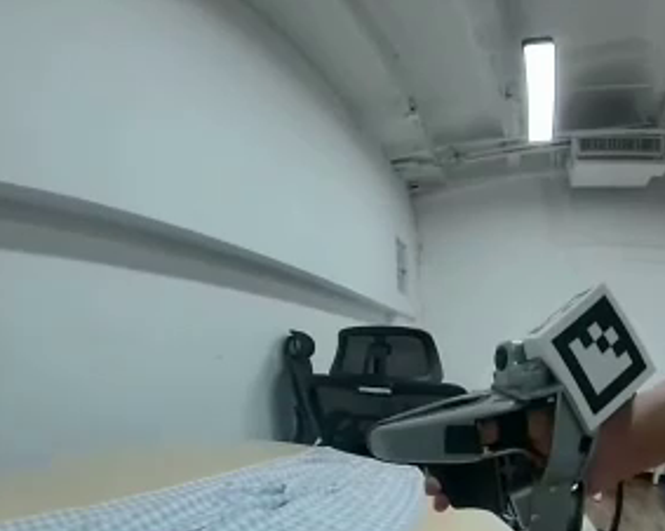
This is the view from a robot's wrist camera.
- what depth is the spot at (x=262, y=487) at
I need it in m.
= 0.57
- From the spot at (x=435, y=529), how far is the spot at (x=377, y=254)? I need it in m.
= 2.95
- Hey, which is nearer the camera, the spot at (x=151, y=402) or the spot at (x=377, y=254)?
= spot at (x=151, y=402)
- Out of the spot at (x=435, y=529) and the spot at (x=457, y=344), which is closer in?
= spot at (x=435, y=529)
